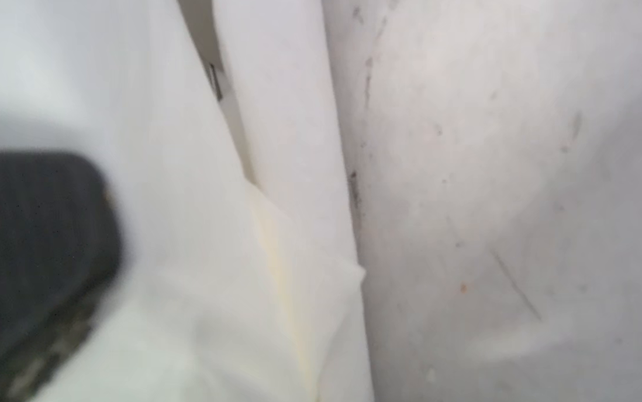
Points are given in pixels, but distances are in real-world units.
- Work out how far the spot at pixel (571, 361) is from the spot at pixel (422, 162).
- Roughly 43 millimetres.
- Is the camera more than 50 millimetres away from the spot at pixel (571, 361)? Return a boolean.
- True
- The spot at pixel (515, 35) to the spot at pixel (559, 175), how far?
- Roughly 23 millimetres.
- Of the spot at pixel (331, 27) and the spot at pixel (515, 35), which has the smaller depth?
- The spot at pixel (515, 35).
- distance from camera to the spot at pixel (480, 160)?
- Roughly 72 millimetres.
- Please report the distance between the lens and the spot at pixel (422, 162).
- Roughly 80 millimetres.
